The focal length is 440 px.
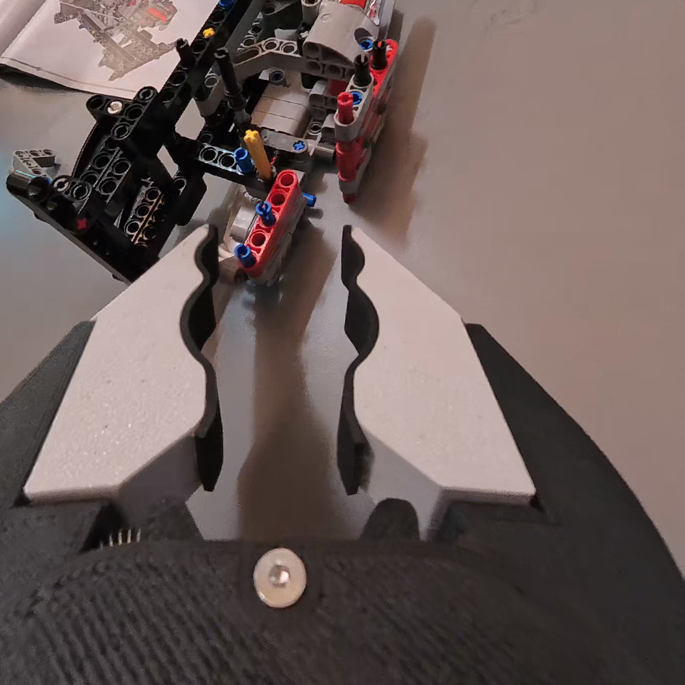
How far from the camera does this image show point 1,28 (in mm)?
266

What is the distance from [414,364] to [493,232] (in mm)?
98

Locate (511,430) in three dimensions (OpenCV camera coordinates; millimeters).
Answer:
(26, 13, 78)

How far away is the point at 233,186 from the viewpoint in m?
0.20

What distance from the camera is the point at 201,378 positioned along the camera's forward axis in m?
0.08

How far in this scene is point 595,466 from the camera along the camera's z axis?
0.07 meters

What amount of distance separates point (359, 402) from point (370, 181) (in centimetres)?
12.8

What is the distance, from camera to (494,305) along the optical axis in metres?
0.16

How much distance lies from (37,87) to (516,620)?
1.204 ft

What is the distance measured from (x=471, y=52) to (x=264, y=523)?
20.7 centimetres

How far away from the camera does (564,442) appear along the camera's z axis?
3.07 inches

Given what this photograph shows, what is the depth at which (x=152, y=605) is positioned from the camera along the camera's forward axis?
0.165ft

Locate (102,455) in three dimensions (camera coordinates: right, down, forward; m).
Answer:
(-0.036, 0.016, 0.066)

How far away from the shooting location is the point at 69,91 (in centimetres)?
24.7

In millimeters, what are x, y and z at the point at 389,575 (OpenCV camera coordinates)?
(4, 25, 56)

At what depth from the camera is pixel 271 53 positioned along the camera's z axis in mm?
148

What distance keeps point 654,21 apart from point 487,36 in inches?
2.34
